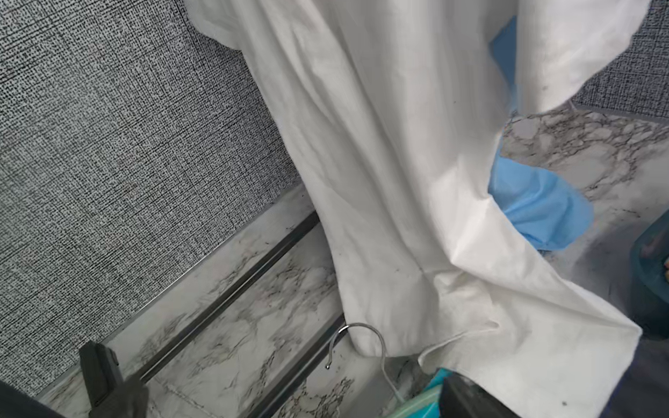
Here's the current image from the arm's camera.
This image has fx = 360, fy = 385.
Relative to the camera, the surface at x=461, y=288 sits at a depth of 12.9 inches.
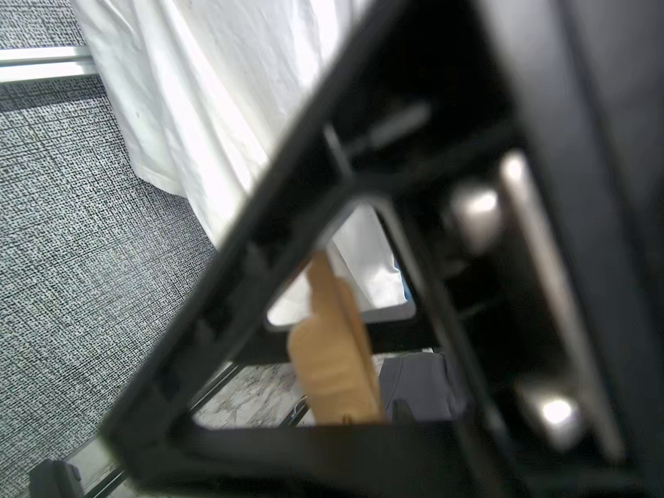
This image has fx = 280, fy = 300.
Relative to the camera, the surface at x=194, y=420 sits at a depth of 2.9 inches.
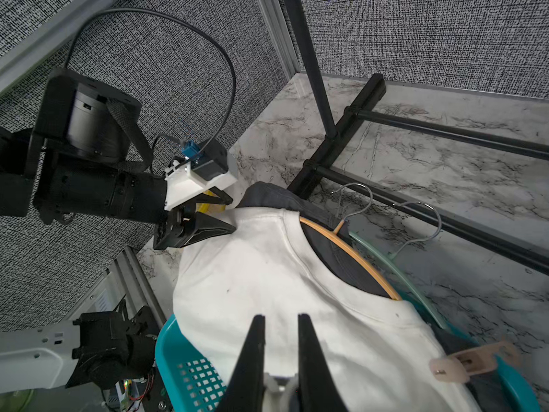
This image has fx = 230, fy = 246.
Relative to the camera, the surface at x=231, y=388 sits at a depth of 2.4 inches.
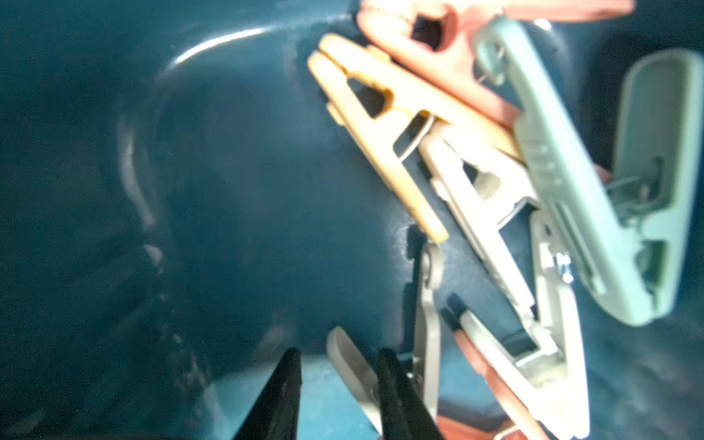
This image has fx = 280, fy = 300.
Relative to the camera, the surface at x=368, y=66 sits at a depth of 2.6 inches.
